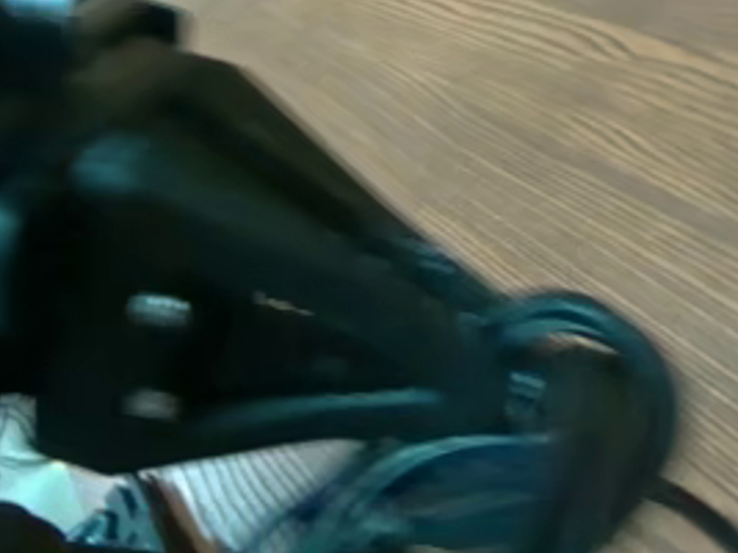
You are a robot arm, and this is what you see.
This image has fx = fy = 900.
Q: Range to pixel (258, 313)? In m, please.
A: ~0.157m
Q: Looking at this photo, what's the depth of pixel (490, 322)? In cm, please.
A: ~15.9cm
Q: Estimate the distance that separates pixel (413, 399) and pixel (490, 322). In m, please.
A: ~0.019m
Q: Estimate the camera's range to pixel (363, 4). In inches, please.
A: ~25.9in
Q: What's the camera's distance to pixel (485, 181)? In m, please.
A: ~0.478m
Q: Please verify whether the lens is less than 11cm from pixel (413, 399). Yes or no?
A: No
